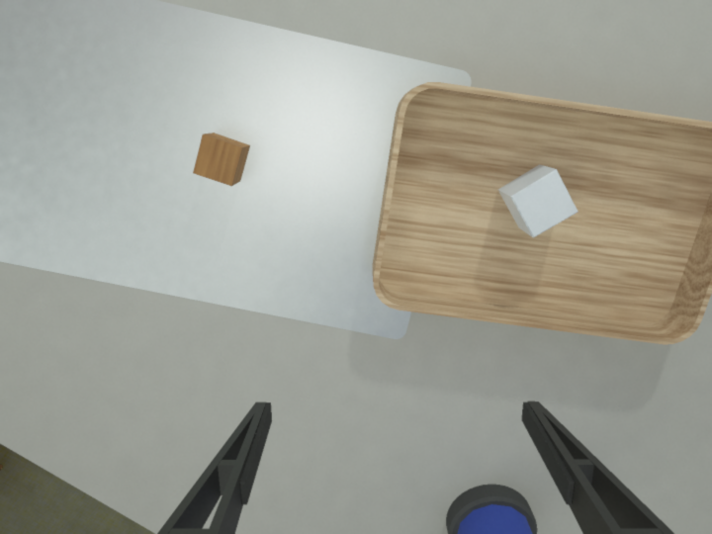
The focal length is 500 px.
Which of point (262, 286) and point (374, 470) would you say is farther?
point (374, 470)

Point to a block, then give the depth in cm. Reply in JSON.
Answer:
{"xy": [538, 200], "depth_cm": 38.7}

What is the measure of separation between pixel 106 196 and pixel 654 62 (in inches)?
18.21

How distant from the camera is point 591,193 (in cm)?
42.4

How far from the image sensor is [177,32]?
0.392 metres

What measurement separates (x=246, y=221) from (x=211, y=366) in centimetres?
14.7

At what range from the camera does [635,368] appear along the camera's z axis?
47.5 cm

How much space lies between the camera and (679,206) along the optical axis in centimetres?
42.6

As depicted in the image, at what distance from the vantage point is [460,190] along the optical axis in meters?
0.423

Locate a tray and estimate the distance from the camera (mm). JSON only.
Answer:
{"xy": [578, 264], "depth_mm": 442}

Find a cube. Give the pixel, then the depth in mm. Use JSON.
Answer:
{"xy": [221, 158], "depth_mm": 389}

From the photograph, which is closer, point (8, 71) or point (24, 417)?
point (8, 71)

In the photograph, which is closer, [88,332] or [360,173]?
[360,173]

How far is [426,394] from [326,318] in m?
0.123

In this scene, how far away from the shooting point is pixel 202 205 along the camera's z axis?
0.431m

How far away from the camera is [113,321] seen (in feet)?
1.522

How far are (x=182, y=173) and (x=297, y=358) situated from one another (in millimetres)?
195

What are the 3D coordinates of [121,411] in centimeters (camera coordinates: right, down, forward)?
(-23.0, 14.2, 49.2)

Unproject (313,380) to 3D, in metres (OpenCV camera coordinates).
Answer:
(-0.040, 0.109, 0.480)

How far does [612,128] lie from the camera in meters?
0.408
